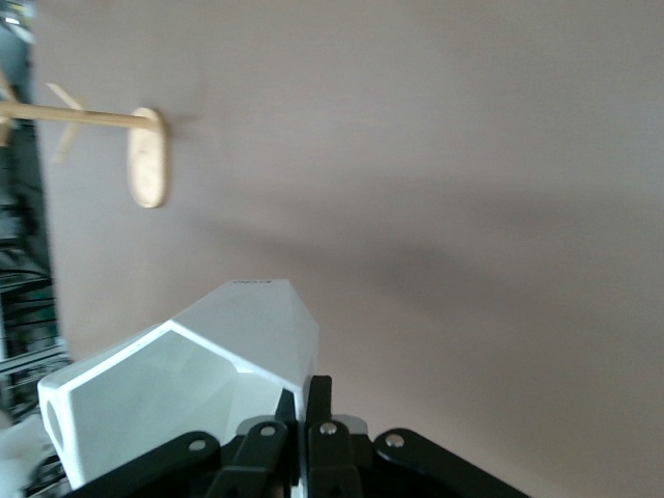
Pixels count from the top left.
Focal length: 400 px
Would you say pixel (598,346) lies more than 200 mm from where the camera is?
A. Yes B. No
A
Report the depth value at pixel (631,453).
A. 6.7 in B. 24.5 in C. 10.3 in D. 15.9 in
D
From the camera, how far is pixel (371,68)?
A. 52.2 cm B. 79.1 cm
A
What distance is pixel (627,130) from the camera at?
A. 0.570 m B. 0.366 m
B
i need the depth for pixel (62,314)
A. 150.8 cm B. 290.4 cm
A
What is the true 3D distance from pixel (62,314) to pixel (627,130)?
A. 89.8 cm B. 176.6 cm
B
